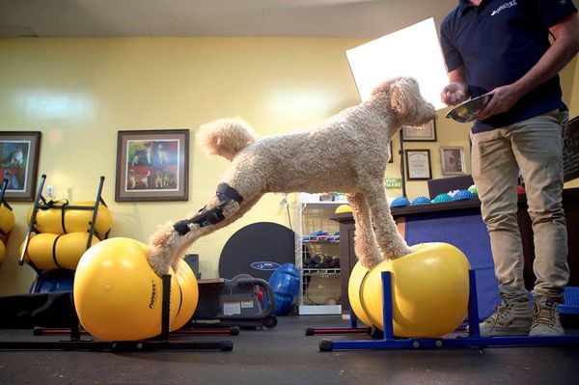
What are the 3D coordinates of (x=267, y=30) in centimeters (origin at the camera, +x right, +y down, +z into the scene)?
(-21, -160, 413)

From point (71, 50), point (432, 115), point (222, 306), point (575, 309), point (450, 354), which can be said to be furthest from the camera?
point (71, 50)

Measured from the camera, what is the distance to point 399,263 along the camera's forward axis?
123cm

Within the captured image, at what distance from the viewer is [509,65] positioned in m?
1.42

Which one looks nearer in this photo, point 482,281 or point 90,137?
point 482,281

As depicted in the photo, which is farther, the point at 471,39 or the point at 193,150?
the point at 193,150

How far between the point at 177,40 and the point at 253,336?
3.38 meters

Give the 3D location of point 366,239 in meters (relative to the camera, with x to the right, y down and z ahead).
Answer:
(0.26, 0.16, 1.44)

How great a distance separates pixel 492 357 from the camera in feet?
3.63

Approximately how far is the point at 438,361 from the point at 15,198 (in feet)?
13.2

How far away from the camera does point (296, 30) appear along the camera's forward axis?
414 cm

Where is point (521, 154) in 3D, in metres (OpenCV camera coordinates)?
(0.78, -0.13, 1.40)

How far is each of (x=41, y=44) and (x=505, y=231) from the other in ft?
14.7

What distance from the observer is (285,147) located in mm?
1237

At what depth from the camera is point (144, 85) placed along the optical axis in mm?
4102

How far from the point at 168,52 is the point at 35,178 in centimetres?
174

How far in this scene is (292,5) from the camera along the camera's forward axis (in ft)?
12.4

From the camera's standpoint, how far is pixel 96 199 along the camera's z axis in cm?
374

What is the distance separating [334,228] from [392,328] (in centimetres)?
264

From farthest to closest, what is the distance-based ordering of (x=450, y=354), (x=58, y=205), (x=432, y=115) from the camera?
(x=58, y=205) > (x=432, y=115) > (x=450, y=354)

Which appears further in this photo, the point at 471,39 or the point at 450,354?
the point at 471,39

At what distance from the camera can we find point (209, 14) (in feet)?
12.7

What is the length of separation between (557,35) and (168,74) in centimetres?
353
